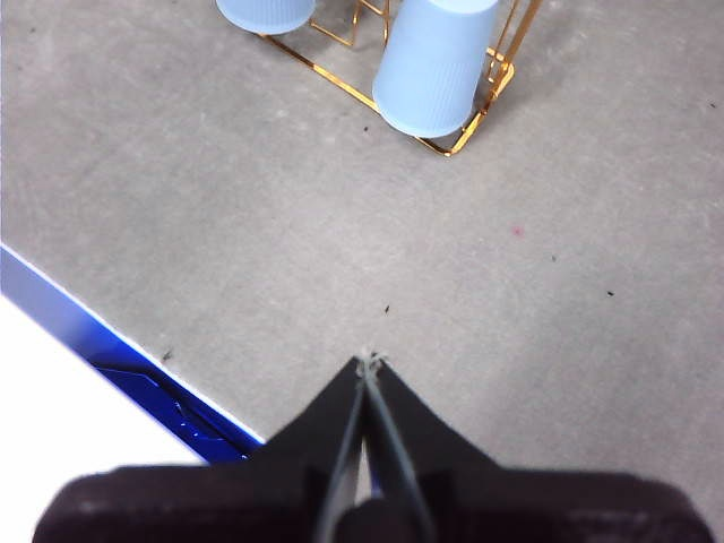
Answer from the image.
how far is the spot at pixel (157, 258) from the rack at (453, 145) in real life -> 10.3 in
Give me the depth of the spot at pixel (337, 258). -> 15.9 in
What's nearer the camera in this picture, the spot at pixel (157, 258) or the rack at (453, 145)? -> The spot at pixel (157, 258)
Distance, the spot at pixel (157, 336) to the spot at pixel (380, 416)? -> 12.1 in
Determine the additional camera distance of the spot at pixel (687, 112) over the spot at pixel (380, 416). -> 15.5 in
Could you figure out which of the spot at pixel (157, 336) and the spot at pixel (98, 105) is farther away? -> The spot at pixel (98, 105)
